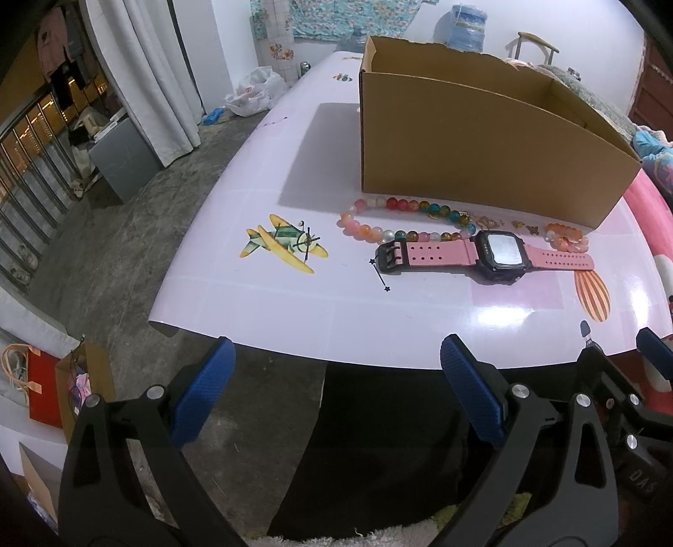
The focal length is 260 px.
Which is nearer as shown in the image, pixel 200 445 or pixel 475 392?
pixel 475 392

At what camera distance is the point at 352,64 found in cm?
46.4

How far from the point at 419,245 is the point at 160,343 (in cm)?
80.1

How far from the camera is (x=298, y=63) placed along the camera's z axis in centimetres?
147.1

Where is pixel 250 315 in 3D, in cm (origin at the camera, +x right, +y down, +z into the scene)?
(-6.1, 3.3, 17.1)

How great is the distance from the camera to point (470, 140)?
0.512 ft

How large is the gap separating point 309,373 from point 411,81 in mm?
628

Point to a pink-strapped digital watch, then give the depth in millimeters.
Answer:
(487,254), 170 millimeters

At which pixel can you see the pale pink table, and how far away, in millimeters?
[260,295], 179 millimeters

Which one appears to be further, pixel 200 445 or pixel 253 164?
pixel 200 445

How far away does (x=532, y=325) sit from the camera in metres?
0.151

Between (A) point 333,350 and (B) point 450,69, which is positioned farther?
(B) point 450,69

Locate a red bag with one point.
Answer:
[44,391]

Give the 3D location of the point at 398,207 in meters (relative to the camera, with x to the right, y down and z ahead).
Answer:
(0.050, -0.051, 0.209)

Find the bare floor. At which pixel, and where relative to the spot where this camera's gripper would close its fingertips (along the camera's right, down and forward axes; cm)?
(126,253), offset (-91.1, -9.9, 70.4)

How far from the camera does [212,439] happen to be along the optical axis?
0.514 meters

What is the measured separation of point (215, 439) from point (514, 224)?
76.2 cm

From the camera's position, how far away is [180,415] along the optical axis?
58mm

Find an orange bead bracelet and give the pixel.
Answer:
(566, 237)

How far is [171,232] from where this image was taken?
865 millimetres

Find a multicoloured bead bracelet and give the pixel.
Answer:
(400, 219)

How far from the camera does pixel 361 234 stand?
20.1cm

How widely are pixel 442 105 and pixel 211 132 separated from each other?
1563mm
